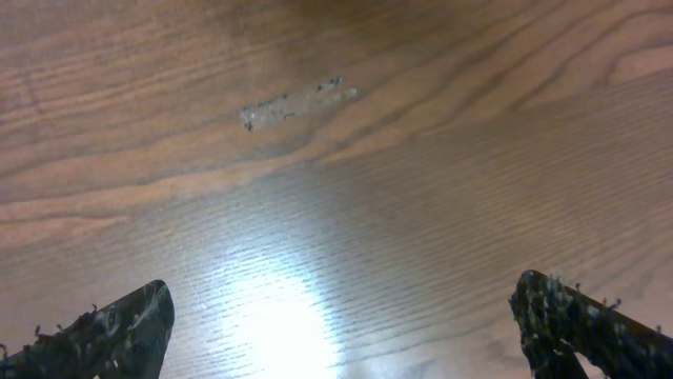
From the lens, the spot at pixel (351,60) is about 23 cm away.
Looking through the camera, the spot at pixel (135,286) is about 25 cm away.
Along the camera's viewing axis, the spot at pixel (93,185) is 24 cm out.
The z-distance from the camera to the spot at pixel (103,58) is 22 cm.
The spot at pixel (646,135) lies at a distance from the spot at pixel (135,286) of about 40 cm.
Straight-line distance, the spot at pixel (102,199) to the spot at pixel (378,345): 23 cm.
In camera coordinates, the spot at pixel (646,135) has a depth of 26 cm.
